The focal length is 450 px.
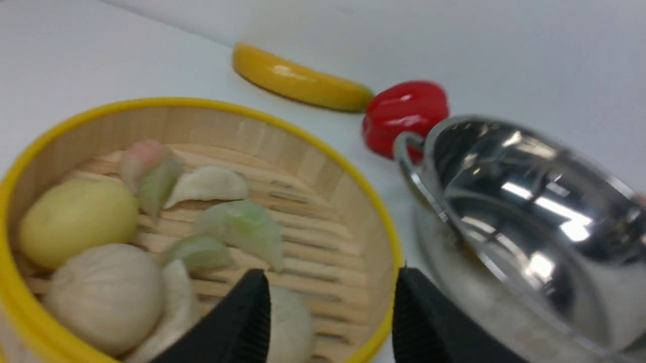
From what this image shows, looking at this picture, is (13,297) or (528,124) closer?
(13,297)

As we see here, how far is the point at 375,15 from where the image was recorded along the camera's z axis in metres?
0.52

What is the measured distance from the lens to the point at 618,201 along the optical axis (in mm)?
471

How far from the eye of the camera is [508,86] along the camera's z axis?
57.1cm

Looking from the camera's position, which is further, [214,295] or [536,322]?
[536,322]

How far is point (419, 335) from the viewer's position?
0.10 metres

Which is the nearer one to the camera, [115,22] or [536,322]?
[536,322]

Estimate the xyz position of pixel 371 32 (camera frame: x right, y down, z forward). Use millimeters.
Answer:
(54, -182, 536)

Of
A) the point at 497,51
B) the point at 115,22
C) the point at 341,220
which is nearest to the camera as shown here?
the point at 341,220

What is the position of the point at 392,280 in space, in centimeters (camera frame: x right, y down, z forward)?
(4.1, 5.7, 27.7)

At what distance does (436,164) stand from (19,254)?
1.064 ft

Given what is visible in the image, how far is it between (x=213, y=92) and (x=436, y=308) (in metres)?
0.41

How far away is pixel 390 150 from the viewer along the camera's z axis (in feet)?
1.57

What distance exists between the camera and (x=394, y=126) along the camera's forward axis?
18.13 inches

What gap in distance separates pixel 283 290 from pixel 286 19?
1.268ft

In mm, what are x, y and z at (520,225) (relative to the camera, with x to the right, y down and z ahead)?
(199, 39, 465)

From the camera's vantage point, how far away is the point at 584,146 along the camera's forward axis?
615 mm

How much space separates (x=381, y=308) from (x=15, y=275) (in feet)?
0.60

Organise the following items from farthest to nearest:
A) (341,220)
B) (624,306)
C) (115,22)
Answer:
(115,22) > (624,306) > (341,220)

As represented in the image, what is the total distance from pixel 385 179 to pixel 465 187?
8.4cm

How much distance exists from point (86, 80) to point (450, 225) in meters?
0.33

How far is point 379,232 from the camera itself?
30.8 centimetres

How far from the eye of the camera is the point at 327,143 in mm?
465
